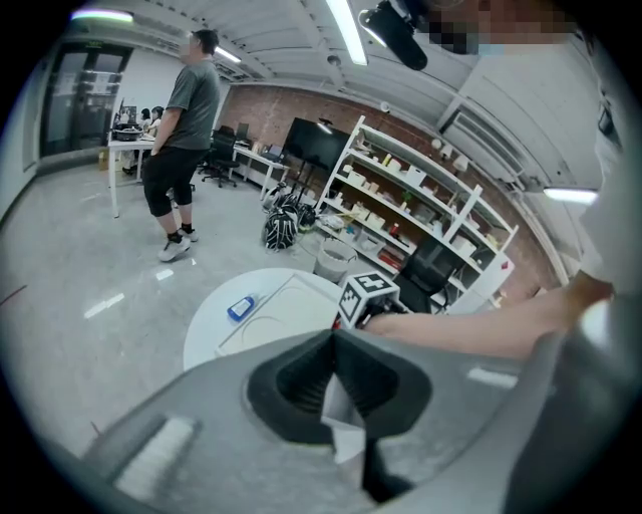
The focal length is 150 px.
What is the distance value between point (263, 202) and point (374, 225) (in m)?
1.790

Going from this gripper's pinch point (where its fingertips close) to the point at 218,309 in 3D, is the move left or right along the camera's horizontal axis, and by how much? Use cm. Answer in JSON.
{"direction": "left", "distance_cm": 24.1}

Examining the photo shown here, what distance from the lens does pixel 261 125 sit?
2.533m

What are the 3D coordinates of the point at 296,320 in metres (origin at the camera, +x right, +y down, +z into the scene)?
(-0.056, 0.122, 0.269)

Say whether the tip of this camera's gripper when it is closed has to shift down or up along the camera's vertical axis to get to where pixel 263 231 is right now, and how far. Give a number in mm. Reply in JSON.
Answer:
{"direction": "up", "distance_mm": 313}

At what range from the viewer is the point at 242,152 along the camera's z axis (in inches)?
91.98

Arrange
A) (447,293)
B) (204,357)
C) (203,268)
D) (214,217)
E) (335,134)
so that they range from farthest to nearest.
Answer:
(335,134) > (214,217) > (447,293) > (203,268) > (204,357)

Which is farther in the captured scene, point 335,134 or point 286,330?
point 335,134

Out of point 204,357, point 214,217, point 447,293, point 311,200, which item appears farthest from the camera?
point 311,200

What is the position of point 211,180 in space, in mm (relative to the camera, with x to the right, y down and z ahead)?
(-2180, -1434, 2290)

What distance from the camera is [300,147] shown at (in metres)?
2.154

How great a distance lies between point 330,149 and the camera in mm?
2035

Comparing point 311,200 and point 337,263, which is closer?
point 337,263

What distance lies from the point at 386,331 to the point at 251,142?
4055 millimetres

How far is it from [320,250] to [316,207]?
1.204 m

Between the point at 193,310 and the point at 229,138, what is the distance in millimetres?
3109

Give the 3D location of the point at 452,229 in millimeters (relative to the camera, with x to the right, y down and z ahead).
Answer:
(1743, -366, 1725)

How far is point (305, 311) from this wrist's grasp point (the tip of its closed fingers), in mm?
203

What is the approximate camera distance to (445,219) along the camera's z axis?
2097 millimetres

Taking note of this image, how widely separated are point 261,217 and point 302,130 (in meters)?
1.590

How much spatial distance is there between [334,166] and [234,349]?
2.479m

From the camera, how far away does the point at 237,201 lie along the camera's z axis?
2087 mm

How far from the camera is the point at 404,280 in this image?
1.398 meters

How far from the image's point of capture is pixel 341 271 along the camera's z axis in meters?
1.333

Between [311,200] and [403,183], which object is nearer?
[403,183]

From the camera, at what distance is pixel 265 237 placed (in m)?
1.514

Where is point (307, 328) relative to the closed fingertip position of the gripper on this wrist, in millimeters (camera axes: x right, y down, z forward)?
(-43, 82, 155)
